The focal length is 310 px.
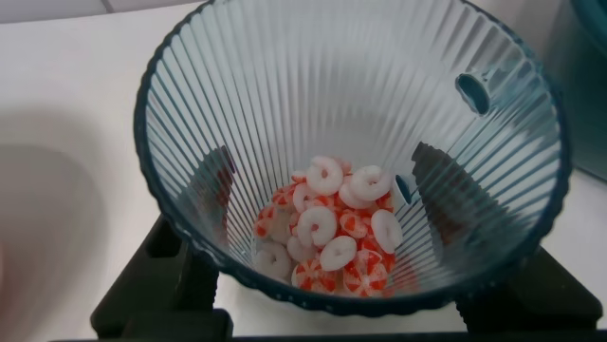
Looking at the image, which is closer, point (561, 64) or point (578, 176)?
point (561, 64)

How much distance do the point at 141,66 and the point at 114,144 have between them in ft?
0.222

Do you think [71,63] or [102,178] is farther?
[71,63]

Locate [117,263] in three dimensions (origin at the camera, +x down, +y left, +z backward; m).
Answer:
(0.048, 0.092, -0.156)

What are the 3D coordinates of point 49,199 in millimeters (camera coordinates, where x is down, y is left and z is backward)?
(17, 142, -173)

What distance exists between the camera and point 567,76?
13.0 centimetres

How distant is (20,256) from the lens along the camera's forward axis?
15.8 centimetres

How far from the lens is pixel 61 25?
248 mm

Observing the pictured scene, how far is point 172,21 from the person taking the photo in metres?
0.247

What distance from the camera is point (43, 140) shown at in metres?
0.193

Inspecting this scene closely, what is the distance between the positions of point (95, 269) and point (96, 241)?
15 millimetres

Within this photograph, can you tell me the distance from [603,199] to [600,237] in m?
0.024

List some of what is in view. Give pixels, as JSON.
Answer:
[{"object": "ribbed cup", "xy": [351, 142]}, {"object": "solid", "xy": [332, 237]}]

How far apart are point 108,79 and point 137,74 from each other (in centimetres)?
2.0

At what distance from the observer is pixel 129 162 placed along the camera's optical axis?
184 mm

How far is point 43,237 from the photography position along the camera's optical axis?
0.163 meters

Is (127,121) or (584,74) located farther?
(127,121)

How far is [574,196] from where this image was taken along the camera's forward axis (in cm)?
16.8
